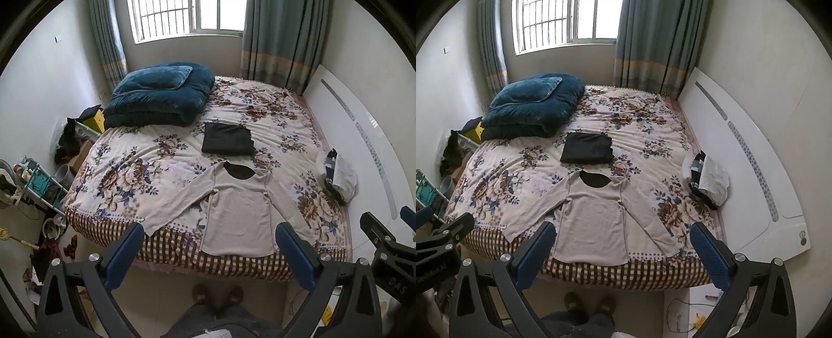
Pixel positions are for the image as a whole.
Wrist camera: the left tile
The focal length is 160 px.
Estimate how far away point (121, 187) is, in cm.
80.0
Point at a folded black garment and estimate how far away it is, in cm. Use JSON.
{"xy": [227, 142], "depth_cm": 96.5}
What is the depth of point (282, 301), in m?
0.82
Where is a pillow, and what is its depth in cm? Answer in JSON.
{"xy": [154, 79], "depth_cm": 103.9}
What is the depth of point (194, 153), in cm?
93.8
